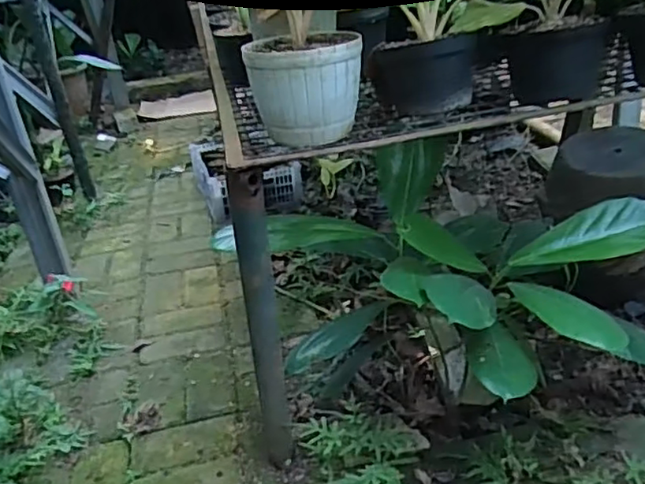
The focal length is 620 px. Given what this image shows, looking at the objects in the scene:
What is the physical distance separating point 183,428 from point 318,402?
0.874 ft

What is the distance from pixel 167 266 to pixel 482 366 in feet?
3.756

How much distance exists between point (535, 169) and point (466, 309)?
4.725 ft

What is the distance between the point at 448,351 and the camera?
3.807ft

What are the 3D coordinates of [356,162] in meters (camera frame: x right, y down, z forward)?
(0.117, -0.271, 2.117)

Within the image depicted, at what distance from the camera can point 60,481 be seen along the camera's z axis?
44.11 inches

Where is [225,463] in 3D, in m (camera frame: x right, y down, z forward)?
(-0.174, 0.400, 1.115)

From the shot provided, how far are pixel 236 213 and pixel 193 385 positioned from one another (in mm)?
604

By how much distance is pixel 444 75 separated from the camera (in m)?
0.858

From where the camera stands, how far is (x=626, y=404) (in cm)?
113.5

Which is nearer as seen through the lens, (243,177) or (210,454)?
(243,177)

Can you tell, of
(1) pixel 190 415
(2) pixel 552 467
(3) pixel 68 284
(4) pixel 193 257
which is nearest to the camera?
(2) pixel 552 467

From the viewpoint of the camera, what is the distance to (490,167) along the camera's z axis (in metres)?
2.158

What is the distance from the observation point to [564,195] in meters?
1.309

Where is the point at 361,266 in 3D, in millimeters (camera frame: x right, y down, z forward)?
(104, 64, 1641)

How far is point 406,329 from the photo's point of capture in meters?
1.384

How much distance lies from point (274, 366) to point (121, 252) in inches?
41.72

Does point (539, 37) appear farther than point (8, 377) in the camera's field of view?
No

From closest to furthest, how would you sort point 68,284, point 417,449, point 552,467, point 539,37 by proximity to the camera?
1. point 539,37
2. point 552,467
3. point 417,449
4. point 68,284

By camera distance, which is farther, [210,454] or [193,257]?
[193,257]

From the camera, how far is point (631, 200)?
0.982 m

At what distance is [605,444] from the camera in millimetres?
1041

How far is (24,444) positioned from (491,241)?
38.16 inches
